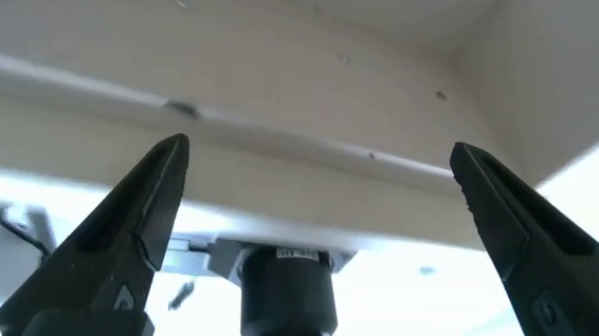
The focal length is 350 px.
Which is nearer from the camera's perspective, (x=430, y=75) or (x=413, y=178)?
(x=413, y=178)

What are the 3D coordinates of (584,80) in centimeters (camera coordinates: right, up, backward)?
(15.6, 4.8, -18.8)

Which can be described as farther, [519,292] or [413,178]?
[413,178]

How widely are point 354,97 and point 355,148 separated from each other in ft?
0.137

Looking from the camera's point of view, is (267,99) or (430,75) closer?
(267,99)

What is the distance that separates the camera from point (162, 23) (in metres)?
0.180

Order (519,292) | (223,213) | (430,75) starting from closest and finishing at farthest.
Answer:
1. (519,292)
2. (223,213)
3. (430,75)

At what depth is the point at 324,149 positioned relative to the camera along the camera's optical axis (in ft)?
0.561

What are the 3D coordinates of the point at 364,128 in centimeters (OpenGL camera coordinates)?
(3.5, 2.1, -18.6)

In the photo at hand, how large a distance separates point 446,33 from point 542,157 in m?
0.126

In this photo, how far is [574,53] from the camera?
19.4 centimetres

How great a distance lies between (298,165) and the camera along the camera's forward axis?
17.1cm

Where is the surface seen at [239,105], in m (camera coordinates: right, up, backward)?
(-0.028, 0.030, -0.163)

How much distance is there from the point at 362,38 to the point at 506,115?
113mm

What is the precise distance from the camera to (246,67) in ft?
0.601

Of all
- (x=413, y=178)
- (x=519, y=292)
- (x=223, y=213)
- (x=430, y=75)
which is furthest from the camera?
(x=430, y=75)

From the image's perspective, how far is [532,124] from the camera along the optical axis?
21.3 cm

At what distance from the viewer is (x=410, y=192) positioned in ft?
0.615

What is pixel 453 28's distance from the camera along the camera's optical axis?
0.271 m

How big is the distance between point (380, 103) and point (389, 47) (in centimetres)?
8.1

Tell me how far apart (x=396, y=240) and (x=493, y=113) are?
137mm

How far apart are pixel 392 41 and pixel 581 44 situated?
4.80 inches

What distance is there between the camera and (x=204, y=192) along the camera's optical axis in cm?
13.7
